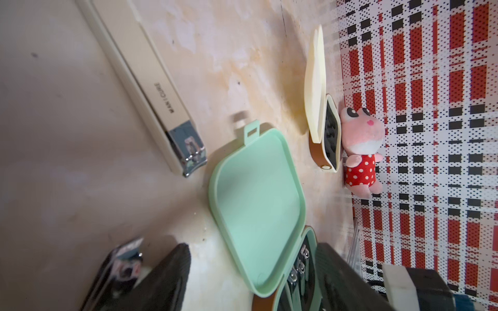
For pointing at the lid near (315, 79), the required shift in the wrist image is up.
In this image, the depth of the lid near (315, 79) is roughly 6.9 inches.
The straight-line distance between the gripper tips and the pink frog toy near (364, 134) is 15.6 inches.
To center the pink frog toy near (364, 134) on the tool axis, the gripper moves 9.9 inches right and 2.0 inches down.
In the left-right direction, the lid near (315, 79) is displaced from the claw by 2.6 inches right.
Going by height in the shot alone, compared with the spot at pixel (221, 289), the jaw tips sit higher.
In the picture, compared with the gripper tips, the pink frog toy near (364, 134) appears higher.
